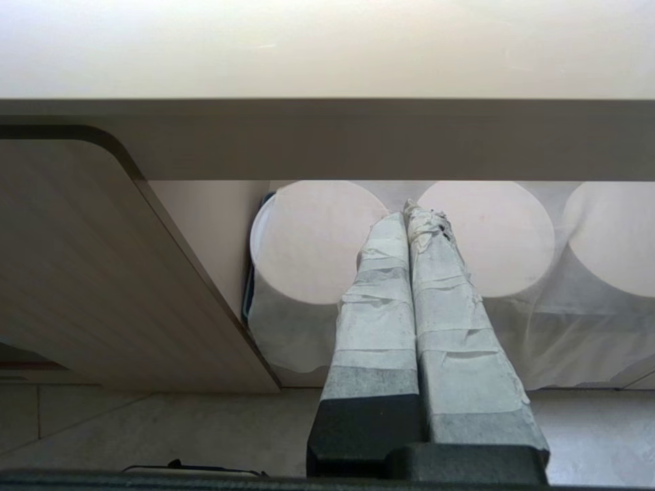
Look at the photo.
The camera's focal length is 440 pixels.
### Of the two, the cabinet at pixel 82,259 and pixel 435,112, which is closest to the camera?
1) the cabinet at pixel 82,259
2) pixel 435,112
2

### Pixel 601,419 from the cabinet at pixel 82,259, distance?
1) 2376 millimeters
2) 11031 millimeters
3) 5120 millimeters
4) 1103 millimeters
4

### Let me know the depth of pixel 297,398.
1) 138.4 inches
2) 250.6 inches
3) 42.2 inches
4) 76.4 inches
3

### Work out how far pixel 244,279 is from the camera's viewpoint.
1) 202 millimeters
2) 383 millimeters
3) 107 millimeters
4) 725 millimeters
4

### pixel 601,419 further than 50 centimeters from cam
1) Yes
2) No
1

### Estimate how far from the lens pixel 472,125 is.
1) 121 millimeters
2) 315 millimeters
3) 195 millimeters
2

